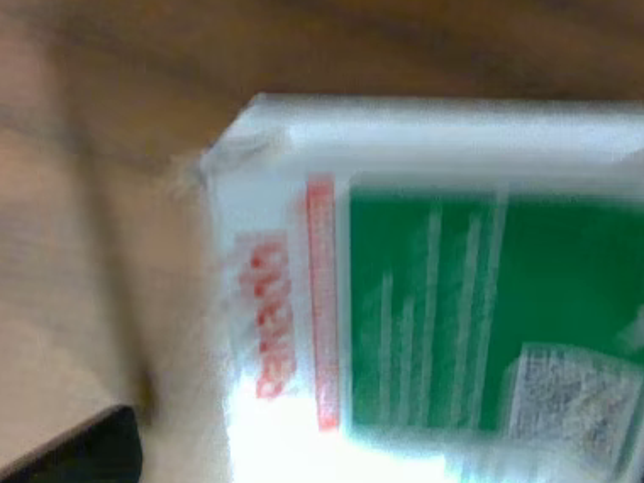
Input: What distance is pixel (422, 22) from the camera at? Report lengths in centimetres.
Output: Roughly 6.7 centimetres from the viewpoint.
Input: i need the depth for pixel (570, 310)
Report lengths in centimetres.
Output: I'd say 6.1 centimetres.
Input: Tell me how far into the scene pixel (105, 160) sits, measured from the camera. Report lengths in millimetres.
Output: Estimated at 79 millimetres.
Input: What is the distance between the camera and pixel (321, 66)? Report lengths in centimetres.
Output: About 7.0 centimetres from the camera.
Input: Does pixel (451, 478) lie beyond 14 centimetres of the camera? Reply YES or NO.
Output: NO
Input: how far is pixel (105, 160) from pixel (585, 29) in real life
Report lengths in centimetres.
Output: Best guess: 6.5 centimetres.
